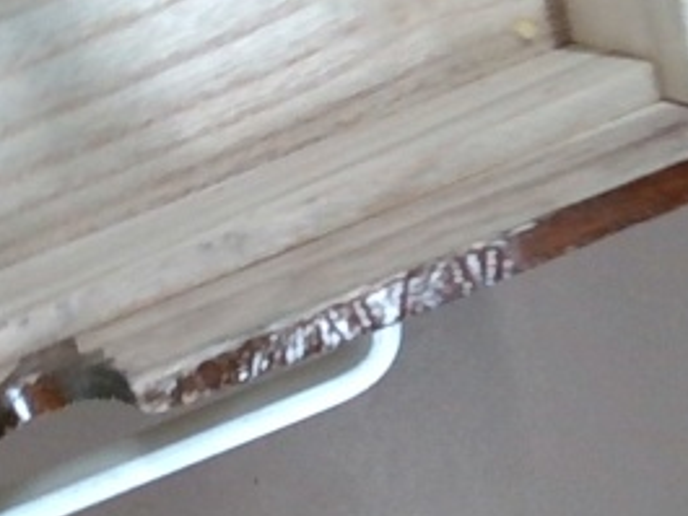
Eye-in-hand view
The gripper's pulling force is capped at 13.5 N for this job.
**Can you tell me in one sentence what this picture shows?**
It is a blurry close-up of pale, grainy wooden boards with a reddish-brown edge and a whitish handle, against a plain grey surface.

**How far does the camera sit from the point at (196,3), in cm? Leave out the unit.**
23.5

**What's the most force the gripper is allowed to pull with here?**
The gripper may pull with at most 13.5 N.

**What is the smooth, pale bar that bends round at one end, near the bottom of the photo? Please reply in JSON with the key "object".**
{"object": "handle"}

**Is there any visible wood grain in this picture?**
Yes, wood grain can be seen in the picture.

